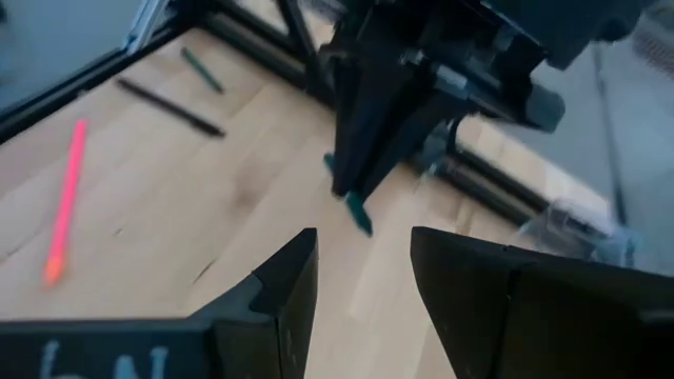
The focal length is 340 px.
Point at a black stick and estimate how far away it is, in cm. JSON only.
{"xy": [202, 125], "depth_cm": 41.1}
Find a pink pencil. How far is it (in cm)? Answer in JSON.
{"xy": [61, 227], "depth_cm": 30.4}
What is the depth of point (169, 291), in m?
0.312
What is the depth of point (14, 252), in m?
0.287
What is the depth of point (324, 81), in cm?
47.3
